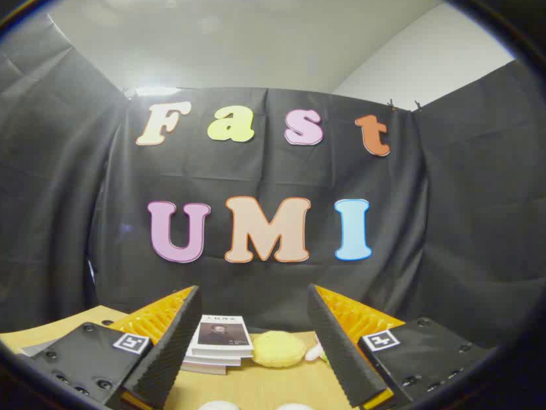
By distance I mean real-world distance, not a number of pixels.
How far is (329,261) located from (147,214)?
2.971 feet

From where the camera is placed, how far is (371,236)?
3.063 ft

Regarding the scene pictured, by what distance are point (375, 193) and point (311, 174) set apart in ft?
1.099

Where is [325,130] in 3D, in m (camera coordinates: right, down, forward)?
(0.278, -0.446, 1.048)

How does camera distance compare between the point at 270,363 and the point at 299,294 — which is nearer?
the point at 270,363

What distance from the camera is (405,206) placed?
0.918m

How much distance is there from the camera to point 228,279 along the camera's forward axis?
897 mm

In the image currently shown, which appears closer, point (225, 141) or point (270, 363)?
point (270, 363)

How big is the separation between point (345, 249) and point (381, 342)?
91.4 cm

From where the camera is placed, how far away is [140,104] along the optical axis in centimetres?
105.1

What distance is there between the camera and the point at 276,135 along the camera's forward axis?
103.6 centimetres

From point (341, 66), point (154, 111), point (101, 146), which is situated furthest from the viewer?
point (341, 66)

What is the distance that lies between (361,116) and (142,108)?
1.333 m

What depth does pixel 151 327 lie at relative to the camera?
8.0 centimetres

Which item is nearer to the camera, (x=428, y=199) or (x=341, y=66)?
(x=428, y=199)

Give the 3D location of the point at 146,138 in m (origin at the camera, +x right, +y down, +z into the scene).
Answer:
(-0.702, -0.433, 1.006)

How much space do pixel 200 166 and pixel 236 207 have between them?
296 millimetres

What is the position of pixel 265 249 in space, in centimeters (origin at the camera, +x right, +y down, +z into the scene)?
(-3.2, 22.2, 92.2)

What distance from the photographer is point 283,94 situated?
109.1cm

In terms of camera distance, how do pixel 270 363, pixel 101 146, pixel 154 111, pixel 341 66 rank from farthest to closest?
pixel 341 66 → pixel 154 111 → pixel 101 146 → pixel 270 363

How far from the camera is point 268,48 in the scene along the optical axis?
68.01 inches

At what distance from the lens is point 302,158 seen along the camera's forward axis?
3.333 feet

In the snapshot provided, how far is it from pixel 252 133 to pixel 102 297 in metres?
1.277
